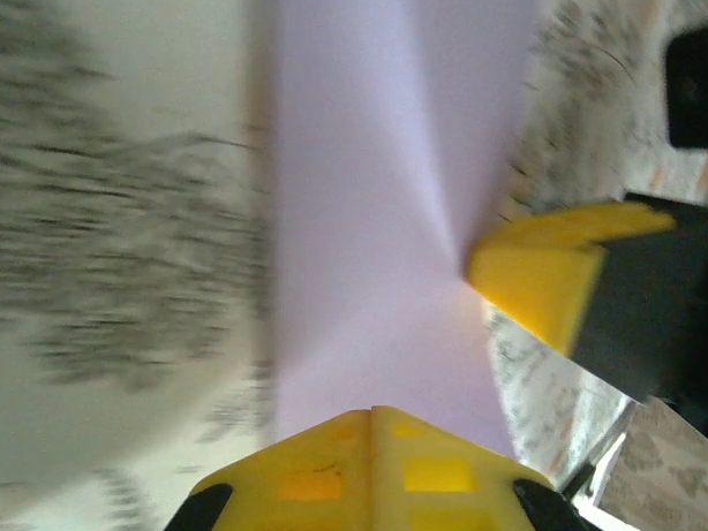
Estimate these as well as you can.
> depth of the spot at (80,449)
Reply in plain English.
7.9 centimeters from the camera.
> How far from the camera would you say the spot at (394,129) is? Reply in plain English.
It's about 10.7 centimeters away.
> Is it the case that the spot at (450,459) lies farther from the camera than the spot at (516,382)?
nope
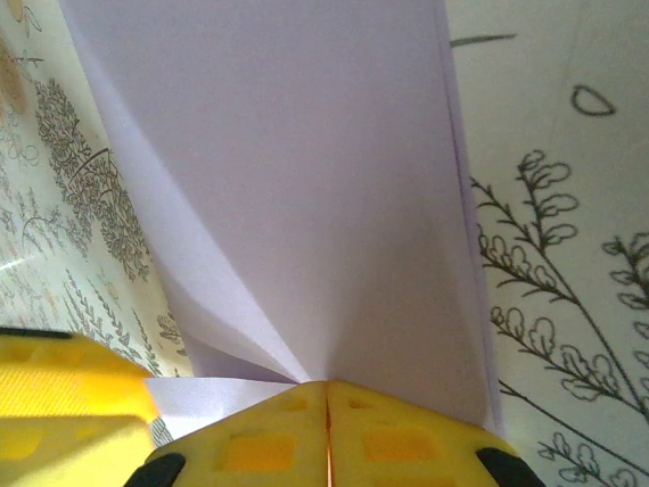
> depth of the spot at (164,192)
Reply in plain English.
11.2 centimeters from the camera.
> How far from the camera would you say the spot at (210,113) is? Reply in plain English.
It's about 8.6 centimeters away.
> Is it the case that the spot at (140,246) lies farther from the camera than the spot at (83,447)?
yep
